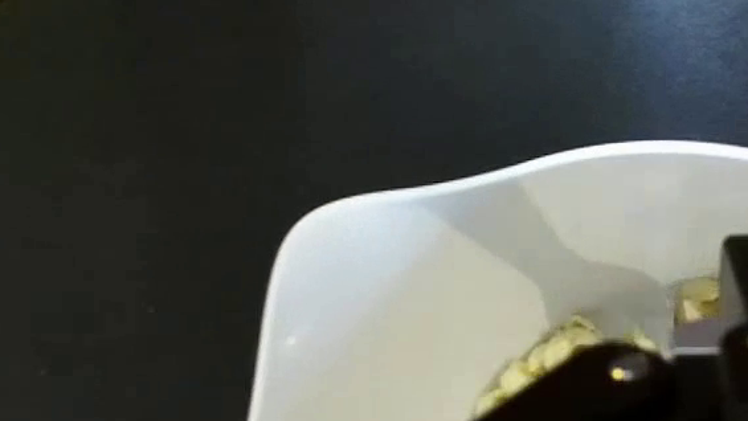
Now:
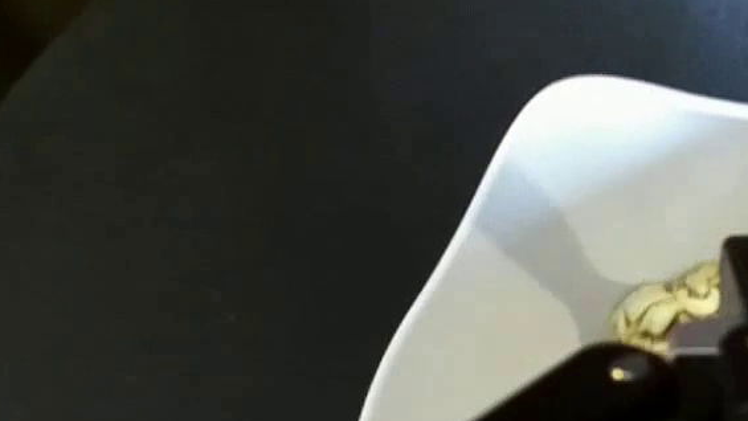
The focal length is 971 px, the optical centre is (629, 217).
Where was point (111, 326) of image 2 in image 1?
[25, 319]
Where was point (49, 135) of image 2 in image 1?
out of view
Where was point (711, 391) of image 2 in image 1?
on the gripper
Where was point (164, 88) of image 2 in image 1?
[93, 75]
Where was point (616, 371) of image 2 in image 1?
on the gripper
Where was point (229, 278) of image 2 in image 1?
[153, 270]
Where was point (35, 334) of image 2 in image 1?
out of view
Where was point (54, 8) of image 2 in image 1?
out of view
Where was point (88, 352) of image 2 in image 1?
out of view
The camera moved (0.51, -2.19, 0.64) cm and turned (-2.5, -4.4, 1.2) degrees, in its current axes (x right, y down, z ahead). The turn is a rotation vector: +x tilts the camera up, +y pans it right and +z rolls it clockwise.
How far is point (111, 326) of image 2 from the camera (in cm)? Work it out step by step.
In image 1: (25, 319)
Lens distortion: small
With the camera's turn undone = (25, 319) rotated by (2.5, 4.4, -1.2) degrees = (128, 284)
Shift in y = 284 - 326 = -42 px
Pixels from centre = 284 - 217 = 67 px
Depth = (focal length · move down - pixels from centre · move ahead) / shift = (971 · (-2.19) - 67 · 0.64) / (-42) = (-2126.49 - 42.88) / (-42) = -2169.37 / (-42) = 51.7 cm
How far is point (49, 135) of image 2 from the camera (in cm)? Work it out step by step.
In image 1: out of view, so can't triangulate
Depth ≈ 52.1 cm
